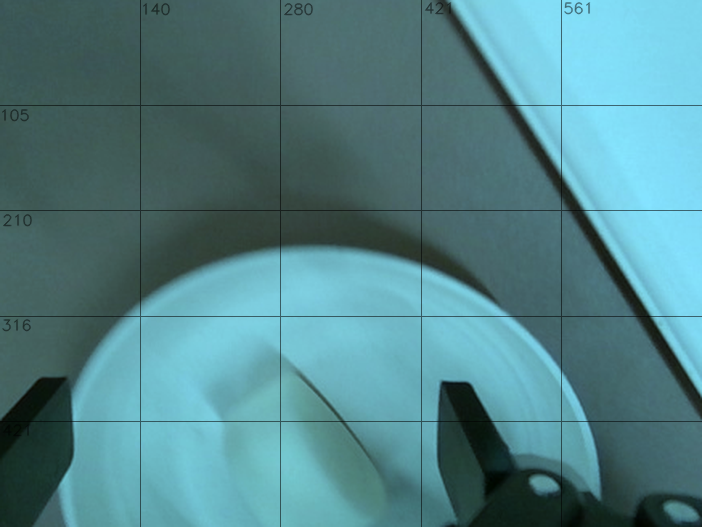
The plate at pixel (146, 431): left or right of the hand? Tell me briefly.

Looks like left.

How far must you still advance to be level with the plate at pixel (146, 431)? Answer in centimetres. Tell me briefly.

Around 8 cm to go.

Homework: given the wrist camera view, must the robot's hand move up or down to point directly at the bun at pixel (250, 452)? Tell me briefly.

It's down.

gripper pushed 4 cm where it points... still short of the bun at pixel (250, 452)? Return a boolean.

true

